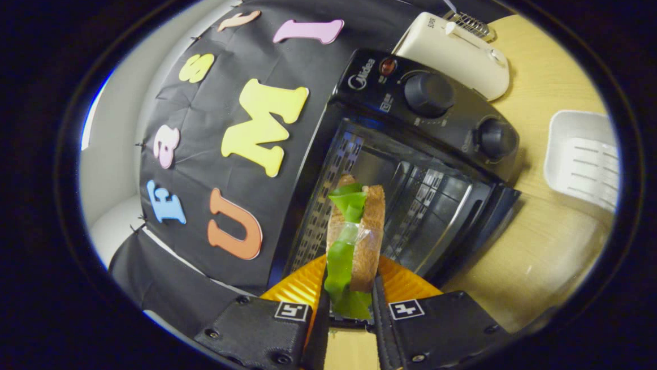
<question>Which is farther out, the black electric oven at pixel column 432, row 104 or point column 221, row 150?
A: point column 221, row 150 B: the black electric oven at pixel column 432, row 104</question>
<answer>A</answer>
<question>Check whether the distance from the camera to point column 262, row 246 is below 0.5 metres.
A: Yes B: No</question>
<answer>B</answer>
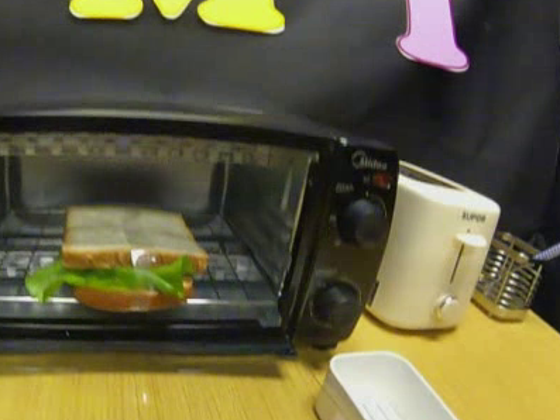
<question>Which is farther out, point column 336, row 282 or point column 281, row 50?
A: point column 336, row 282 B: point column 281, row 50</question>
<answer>B</answer>
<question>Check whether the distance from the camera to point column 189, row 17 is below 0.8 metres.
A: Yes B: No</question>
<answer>A</answer>
